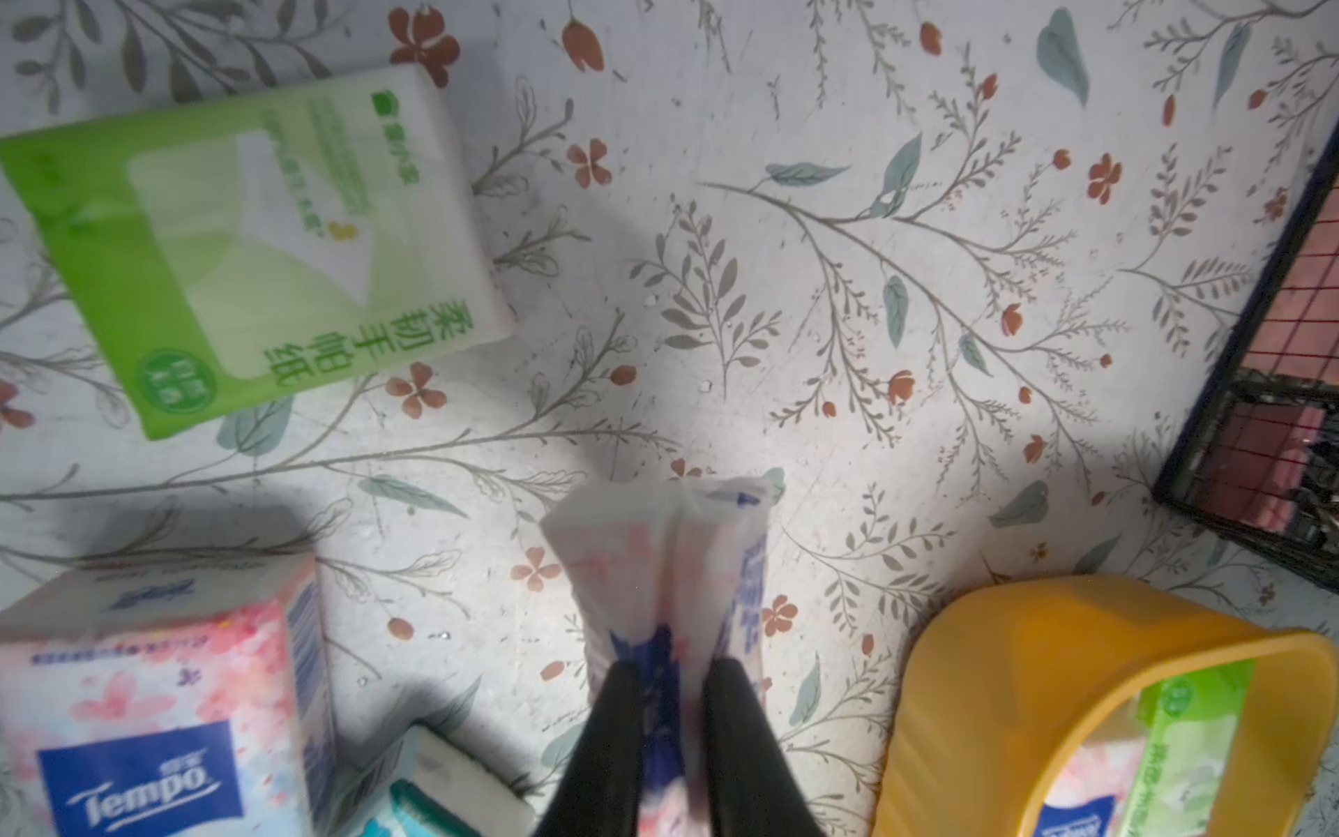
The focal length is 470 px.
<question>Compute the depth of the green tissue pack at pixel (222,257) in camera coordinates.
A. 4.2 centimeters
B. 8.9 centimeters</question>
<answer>B</answer>
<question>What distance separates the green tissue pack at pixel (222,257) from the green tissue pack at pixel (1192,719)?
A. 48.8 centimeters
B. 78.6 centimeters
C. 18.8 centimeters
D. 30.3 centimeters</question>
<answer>D</answer>
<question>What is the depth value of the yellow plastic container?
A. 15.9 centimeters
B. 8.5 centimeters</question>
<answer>A</answer>
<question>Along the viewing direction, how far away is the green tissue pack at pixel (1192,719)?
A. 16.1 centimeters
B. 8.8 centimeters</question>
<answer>A</answer>
